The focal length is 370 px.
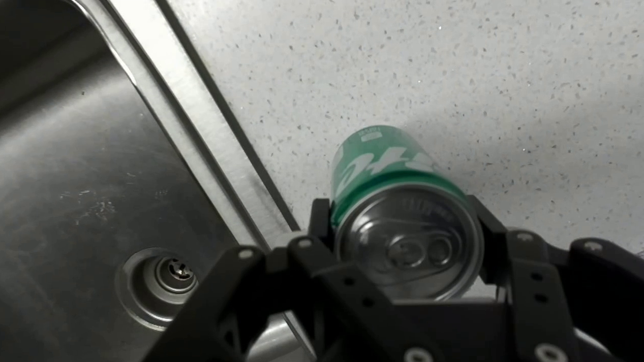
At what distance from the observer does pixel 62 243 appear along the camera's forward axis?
44.6 cm

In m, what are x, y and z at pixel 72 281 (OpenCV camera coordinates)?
(-0.307, 0.123, 0.460)

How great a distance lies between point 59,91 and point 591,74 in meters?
0.479

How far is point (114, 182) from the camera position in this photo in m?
0.422

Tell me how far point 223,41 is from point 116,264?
1.098ft

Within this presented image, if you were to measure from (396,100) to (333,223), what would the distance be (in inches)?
5.78

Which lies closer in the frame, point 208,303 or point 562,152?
point 208,303

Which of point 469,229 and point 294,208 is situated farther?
point 294,208

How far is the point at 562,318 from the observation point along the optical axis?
0.081 metres

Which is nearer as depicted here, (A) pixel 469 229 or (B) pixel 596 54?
(A) pixel 469 229

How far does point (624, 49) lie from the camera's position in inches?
9.77

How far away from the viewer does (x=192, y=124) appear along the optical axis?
0.883ft

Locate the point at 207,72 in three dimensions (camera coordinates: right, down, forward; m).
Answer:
(-0.080, -0.075, 0.260)

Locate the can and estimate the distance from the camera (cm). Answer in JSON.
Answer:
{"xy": [383, 156], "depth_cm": 15.9}

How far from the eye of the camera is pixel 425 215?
138mm

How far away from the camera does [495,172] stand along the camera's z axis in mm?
275

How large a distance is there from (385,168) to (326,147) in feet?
0.427

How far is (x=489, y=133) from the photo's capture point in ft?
0.874
